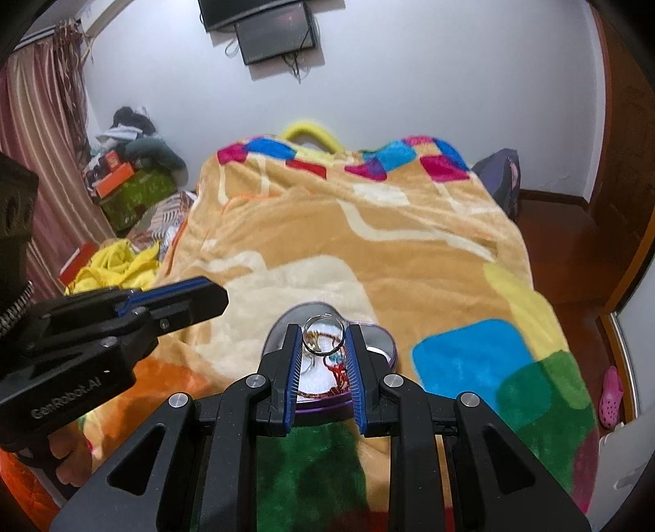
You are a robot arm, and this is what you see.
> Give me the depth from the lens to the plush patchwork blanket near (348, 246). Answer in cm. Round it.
29 centimetres
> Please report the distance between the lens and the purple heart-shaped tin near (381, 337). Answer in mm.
173 millimetres
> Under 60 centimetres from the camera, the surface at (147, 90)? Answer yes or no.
No
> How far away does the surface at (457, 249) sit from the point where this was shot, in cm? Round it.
26 centimetres
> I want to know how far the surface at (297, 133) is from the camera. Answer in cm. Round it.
127 centimetres
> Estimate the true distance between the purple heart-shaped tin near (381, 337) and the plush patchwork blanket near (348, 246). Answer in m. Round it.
0.14 metres
